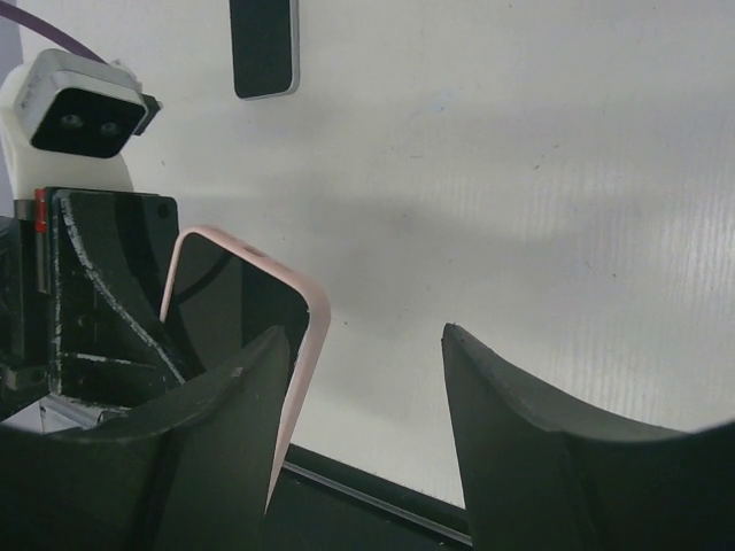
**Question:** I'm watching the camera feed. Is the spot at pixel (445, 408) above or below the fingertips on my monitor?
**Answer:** Below

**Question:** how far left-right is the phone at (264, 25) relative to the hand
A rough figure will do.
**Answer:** Left: 3 in

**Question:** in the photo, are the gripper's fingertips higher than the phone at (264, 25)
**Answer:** No

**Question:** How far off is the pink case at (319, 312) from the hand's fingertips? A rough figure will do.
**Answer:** ~1 in

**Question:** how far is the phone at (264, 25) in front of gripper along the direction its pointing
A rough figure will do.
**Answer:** ~13 in

